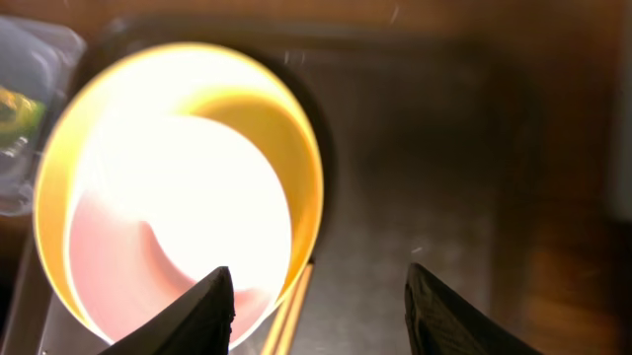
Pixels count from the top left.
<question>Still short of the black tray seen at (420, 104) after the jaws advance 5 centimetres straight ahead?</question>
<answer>Yes</answer>
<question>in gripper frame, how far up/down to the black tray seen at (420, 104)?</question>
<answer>2.9 centimetres up</answer>
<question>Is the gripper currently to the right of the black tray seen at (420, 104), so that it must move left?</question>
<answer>No</answer>
